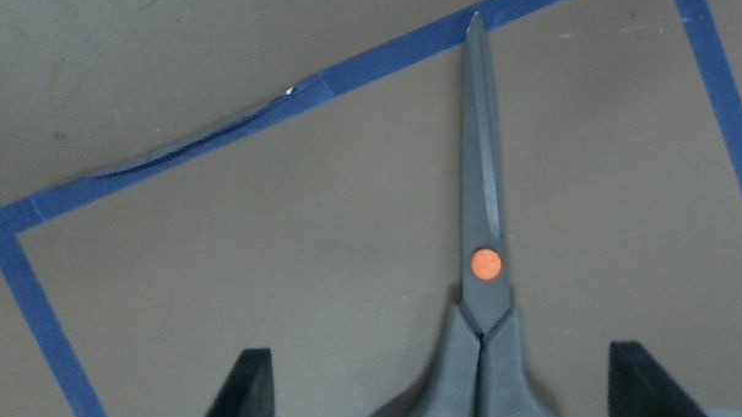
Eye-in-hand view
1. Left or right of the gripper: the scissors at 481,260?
Right.
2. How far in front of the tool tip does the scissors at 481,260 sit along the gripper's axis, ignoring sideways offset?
Roughly 2.9cm.
